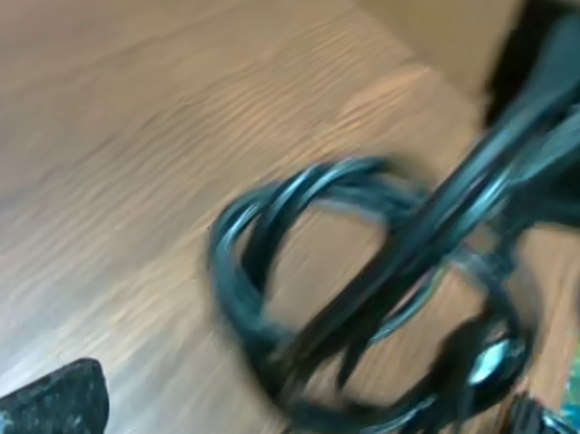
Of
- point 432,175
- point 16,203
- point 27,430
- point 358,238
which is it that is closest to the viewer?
point 27,430

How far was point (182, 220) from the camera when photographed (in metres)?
0.499

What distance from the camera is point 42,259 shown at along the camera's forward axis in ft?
1.434

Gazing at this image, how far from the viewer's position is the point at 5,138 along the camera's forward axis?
482 millimetres

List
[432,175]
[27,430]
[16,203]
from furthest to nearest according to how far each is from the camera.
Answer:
[432,175], [16,203], [27,430]

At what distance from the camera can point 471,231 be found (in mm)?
128

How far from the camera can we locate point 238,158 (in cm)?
56.3

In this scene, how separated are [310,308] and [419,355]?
12.5 centimetres

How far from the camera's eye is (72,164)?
1.607 feet

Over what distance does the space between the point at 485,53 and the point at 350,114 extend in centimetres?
25.0

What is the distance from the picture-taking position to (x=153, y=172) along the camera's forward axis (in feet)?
1.693

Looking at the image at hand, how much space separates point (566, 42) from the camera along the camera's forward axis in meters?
0.145

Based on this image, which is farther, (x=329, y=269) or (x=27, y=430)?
(x=329, y=269)

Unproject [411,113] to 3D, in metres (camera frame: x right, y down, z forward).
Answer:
(0.177, -0.151, 0.717)

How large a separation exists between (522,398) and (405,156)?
32.7 cm

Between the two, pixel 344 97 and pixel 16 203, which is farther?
pixel 344 97

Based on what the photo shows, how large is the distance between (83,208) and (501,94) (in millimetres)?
381

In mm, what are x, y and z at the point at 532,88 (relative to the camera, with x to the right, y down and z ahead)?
(69, -37, 136)

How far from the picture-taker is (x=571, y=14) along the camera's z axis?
0.157m

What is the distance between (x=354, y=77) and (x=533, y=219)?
599 mm

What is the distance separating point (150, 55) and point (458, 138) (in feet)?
1.412

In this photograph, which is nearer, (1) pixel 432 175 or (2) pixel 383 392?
(2) pixel 383 392

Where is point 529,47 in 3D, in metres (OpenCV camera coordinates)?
(0.090, -0.064, 0.180)
